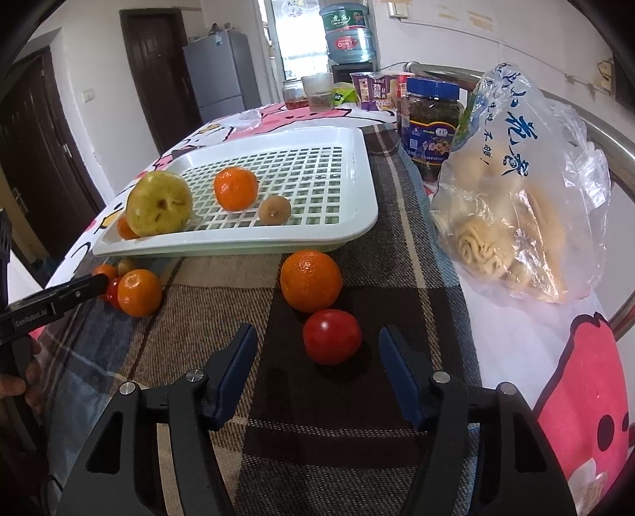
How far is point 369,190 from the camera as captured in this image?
0.591ft

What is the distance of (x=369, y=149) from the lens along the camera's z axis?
32.2cm

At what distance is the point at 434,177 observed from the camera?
24.5cm

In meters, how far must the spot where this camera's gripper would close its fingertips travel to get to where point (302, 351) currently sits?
0.017

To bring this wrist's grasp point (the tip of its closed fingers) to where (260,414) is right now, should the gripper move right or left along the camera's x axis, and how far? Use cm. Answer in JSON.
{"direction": "left", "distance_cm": 3.1}

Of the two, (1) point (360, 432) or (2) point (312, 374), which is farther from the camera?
(2) point (312, 374)

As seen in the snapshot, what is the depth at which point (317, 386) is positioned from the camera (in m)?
0.120

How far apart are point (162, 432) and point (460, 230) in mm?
238

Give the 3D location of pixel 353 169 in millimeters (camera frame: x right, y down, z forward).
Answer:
(38, -96, 229)

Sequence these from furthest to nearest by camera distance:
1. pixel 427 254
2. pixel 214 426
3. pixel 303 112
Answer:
pixel 303 112
pixel 427 254
pixel 214 426

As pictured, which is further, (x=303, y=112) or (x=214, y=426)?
(x=303, y=112)

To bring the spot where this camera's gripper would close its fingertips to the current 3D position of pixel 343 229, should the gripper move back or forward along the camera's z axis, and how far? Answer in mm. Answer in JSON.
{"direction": "forward", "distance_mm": 23}

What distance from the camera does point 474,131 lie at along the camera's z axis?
0.126m

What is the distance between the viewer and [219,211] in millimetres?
236

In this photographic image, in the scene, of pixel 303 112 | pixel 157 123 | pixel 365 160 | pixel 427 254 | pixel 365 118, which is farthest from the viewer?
pixel 157 123

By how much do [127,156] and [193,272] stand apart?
183.6 cm

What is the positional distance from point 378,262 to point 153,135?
2174 mm

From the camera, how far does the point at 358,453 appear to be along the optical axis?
3.59 inches

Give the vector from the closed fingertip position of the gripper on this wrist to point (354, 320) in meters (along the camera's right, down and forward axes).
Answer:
(0.019, -0.008, -0.005)

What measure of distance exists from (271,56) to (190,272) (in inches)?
123.81

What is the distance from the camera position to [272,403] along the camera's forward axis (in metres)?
0.115

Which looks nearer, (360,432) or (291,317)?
(360,432)

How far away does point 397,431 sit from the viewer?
3.79 inches

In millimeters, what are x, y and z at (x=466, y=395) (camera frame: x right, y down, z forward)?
(49, 42, 60)

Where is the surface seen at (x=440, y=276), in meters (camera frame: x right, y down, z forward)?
(0.090, 0.008, 0.160)

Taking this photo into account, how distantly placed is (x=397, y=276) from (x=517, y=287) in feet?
0.299
